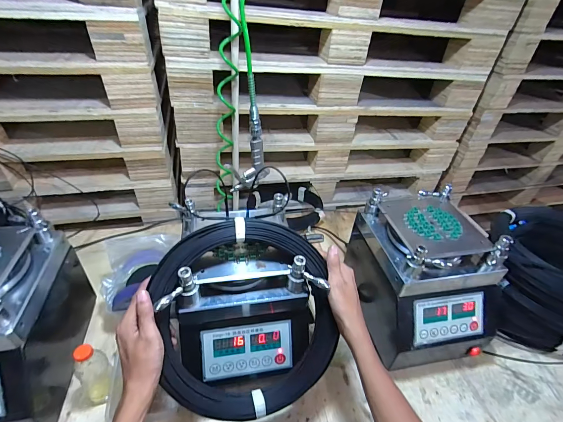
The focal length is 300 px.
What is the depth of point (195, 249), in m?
0.46
